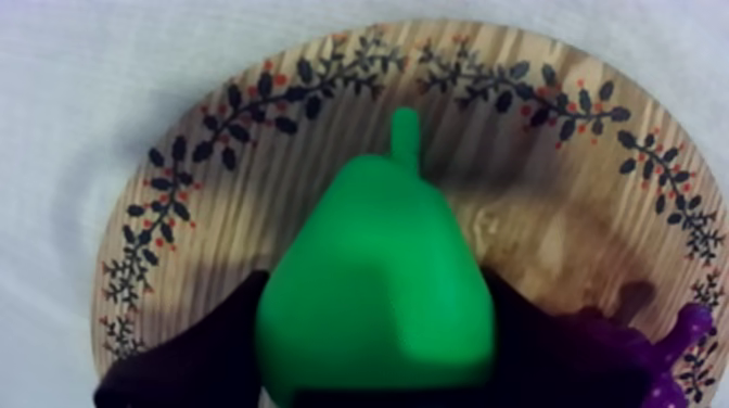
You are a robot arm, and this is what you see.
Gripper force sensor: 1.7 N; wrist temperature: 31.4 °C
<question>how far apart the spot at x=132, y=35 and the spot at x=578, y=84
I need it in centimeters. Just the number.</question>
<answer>18.1</answer>
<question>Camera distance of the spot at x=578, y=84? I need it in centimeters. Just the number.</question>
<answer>13.7</answer>
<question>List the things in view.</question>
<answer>Green toy pear, round wooden board with leaf and berry pattern, purple bumpy object, dark gripper fingers, white cloth</answer>
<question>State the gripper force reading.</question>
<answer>1.7 N</answer>
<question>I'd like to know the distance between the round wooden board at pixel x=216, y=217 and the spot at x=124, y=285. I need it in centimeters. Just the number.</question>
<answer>5.5</answer>
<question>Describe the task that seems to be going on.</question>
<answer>The gripper seems to be picking up or placing a toy fruit over a round wooden board.</answer>
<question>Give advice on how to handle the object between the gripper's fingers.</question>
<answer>Hold it steadily around its wide body and avoid putting force on the thin stem.</answer>
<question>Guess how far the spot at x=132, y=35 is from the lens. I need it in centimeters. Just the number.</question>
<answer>14.9</answer>
